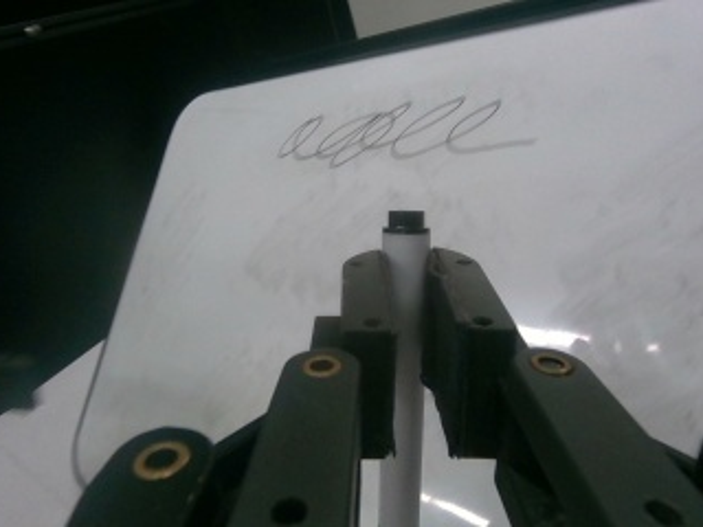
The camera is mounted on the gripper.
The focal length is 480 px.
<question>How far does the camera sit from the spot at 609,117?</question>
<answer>Roughly 19.0cm.</answer>
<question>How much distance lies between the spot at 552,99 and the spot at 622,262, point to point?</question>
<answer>Roughly 8.0cm in a straight line.</answer>
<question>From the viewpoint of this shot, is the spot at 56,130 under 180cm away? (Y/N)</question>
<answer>Y</answer>
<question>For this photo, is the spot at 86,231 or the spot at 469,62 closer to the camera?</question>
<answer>That's the spot at 469,62.</answer>
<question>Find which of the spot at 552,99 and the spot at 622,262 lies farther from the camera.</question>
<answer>The spot at 552,99 sits farther back.</answer>
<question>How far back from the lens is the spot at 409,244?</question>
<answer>I'd estimate 9.8cm.</answer>
